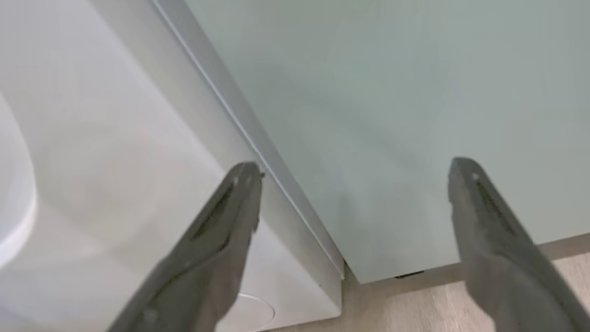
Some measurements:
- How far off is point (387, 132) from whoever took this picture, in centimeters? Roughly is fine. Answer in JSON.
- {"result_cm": 30}
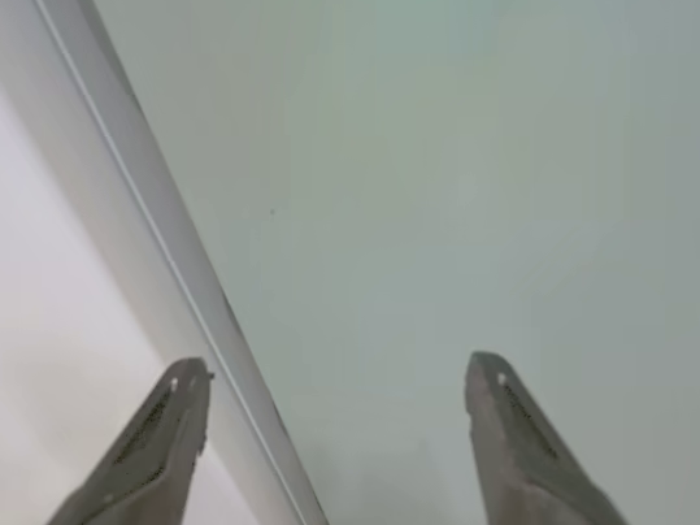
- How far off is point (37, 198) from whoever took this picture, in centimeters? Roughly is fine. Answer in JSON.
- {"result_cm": 23}
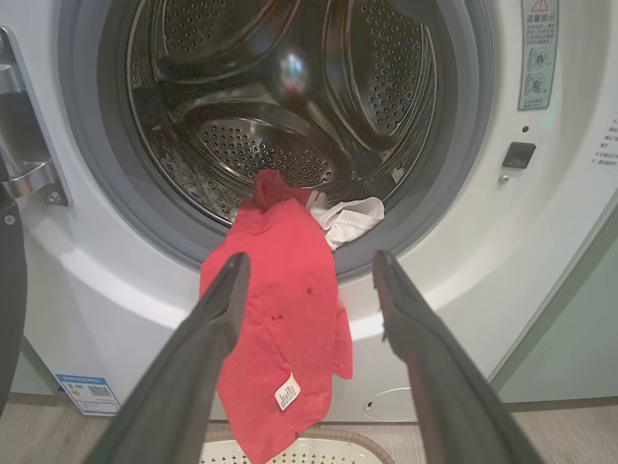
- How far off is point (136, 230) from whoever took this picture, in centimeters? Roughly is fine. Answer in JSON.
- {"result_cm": 31}
